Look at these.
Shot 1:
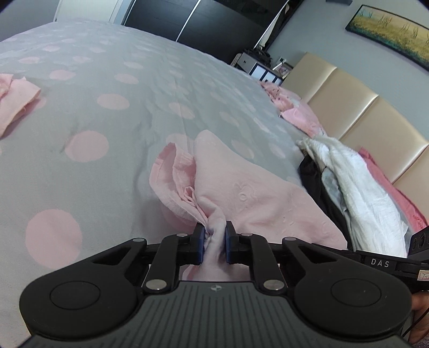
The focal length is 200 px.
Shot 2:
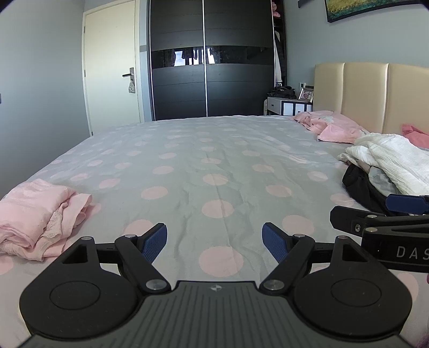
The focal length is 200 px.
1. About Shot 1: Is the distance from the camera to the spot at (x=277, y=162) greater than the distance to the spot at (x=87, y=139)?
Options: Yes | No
Yes
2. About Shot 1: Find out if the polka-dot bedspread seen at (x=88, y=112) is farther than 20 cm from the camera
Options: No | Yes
Yes
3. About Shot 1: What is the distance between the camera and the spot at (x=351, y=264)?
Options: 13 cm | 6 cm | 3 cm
6 cm
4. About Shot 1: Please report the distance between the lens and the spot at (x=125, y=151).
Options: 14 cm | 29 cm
29 cm
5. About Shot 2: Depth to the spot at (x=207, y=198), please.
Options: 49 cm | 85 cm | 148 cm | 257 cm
49 cm
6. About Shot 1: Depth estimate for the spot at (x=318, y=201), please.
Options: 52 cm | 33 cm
52 cm
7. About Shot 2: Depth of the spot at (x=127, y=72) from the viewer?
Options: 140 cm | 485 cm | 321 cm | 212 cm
212 cm
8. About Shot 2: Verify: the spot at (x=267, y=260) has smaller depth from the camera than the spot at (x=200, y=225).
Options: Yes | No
Yes
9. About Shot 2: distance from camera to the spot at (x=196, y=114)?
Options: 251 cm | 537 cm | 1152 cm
251 cm
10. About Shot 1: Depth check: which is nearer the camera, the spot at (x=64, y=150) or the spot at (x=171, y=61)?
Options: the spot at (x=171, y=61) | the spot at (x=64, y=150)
the spot at (x=64, y=150)
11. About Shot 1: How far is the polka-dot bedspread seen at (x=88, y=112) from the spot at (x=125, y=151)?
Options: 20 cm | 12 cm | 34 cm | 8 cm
12 cm
